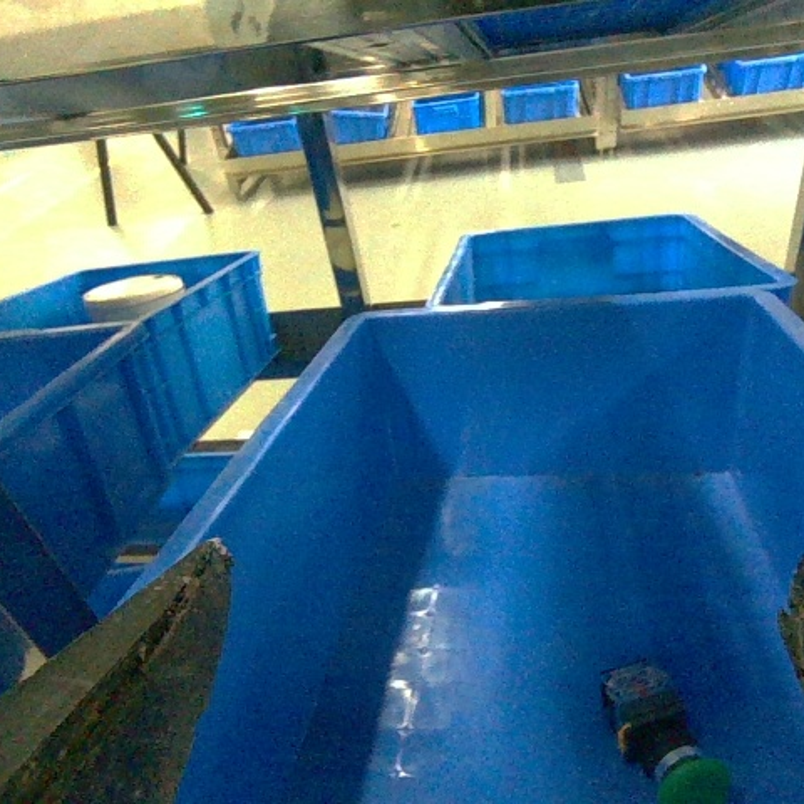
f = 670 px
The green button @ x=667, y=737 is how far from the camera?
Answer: ~350 mm
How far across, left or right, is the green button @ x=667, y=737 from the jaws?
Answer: Right 105 mm
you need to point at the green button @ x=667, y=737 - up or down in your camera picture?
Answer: Down
